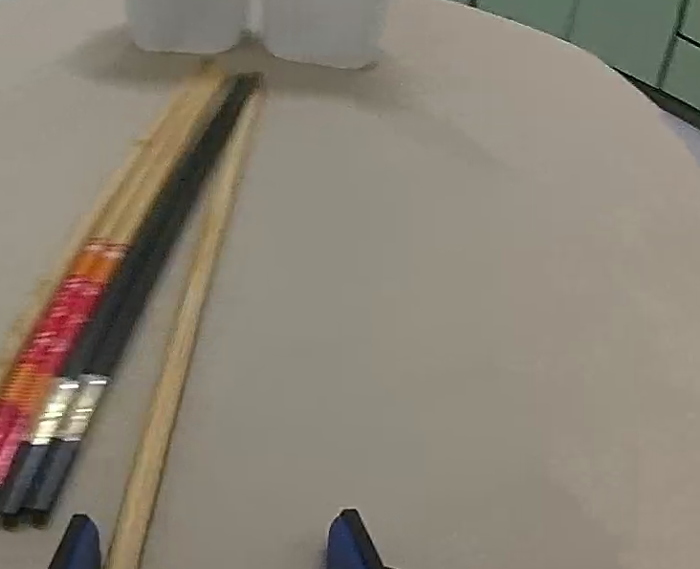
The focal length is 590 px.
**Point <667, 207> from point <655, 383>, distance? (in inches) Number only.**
4.9

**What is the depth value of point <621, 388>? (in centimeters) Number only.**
16.7

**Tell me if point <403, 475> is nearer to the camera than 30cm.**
yes

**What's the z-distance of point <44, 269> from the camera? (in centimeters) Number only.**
17.0

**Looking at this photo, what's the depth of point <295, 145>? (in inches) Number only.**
9.4

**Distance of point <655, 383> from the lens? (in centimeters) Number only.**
17.1

